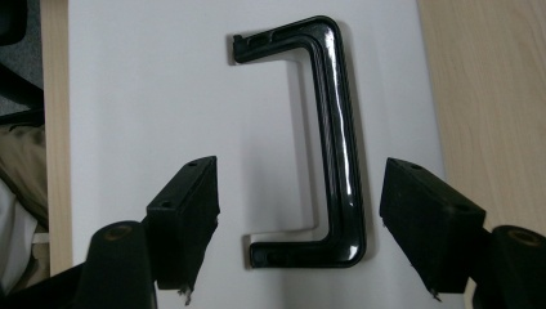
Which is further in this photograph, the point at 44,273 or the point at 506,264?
the point at 44,273

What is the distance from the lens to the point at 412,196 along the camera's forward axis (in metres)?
0.080

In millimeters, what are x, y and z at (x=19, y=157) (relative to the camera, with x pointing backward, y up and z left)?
(-370, -5, 337)

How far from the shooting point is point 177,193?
7.1 centimetres

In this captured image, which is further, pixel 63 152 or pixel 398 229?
pixel 63 152

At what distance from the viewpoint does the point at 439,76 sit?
0.273 metres

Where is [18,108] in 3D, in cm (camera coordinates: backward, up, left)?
(-101.1, 16.6, 92.4)

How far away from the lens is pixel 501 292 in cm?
5.4

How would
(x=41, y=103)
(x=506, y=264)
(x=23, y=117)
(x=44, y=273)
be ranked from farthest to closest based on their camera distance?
(x=41, y=103) > (x=23, y=117) > (x=44, y=273) > (x=506, y=264)

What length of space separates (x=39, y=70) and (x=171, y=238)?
4.357 ft

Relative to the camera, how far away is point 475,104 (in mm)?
269

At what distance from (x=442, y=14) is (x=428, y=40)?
0.099 feet

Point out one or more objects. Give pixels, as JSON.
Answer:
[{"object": "flat-lying handle", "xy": [335, 129]}]

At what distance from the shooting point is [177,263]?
69mm

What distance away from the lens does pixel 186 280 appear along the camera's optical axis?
71 mm

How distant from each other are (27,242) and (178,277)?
0.409 metres

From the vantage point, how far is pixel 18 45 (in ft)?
3.435

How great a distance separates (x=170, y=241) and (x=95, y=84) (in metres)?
0.127
